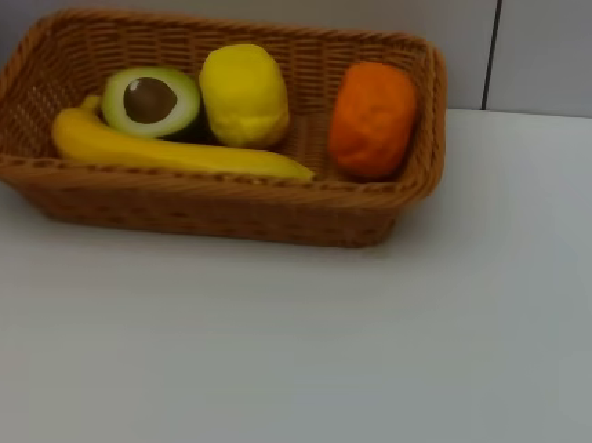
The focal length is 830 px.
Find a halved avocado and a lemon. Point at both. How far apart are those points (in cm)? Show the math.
Halved avocado: at (151, 101), depth ≈ 55.8 cm
Lemon: at (242, 80), depth ≈ 55.1 cm
Gap across the image ≈ 6.3 cm
Depth gap = 55.8 − 55.1 = 0.7 cm
Distance = √(gap across the image² + depth gap²) = √(6.3² + 0.7²) = 6.3 cm
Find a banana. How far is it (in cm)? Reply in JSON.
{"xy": [83, 138], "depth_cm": 54.2}
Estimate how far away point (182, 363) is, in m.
0.48
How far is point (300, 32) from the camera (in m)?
0.61
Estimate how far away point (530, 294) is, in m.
0.54
